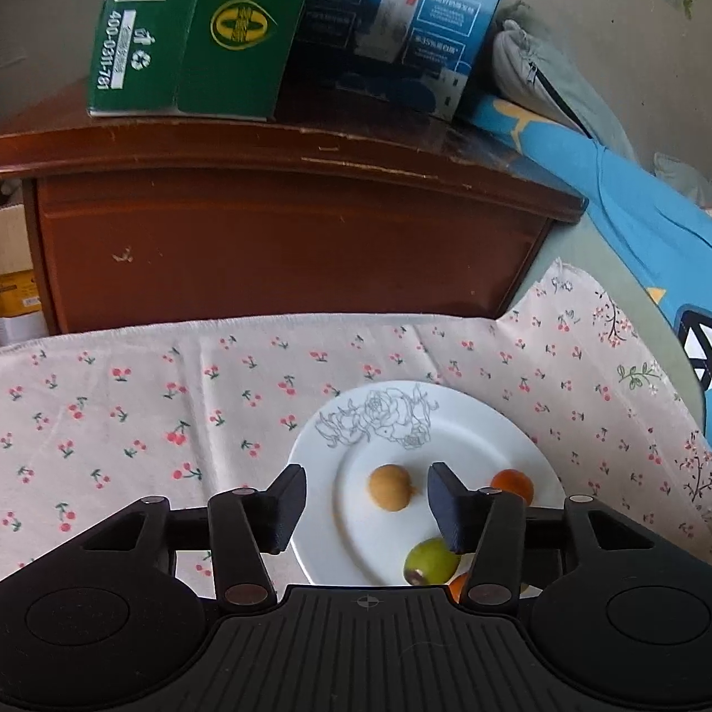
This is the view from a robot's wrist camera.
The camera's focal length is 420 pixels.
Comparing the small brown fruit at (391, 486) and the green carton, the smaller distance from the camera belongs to the green carton.
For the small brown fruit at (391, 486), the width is 3 cm.
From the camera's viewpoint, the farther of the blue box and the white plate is the blue box.
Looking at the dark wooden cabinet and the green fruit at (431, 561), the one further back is the dark wooden cabinet.
